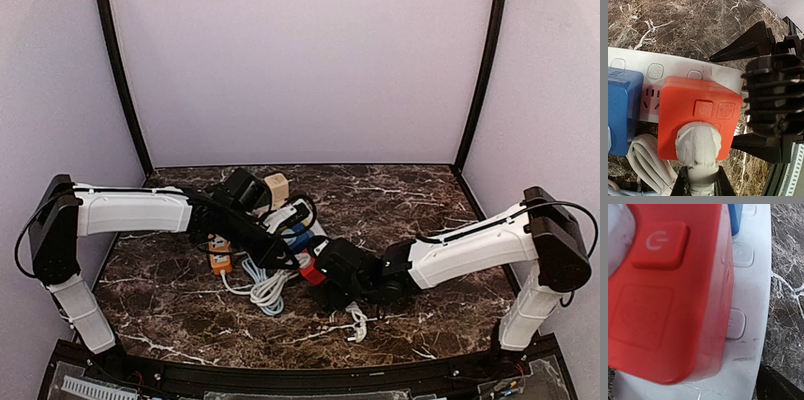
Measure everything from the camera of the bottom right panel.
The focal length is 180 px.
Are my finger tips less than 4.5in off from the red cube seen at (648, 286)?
Yes.
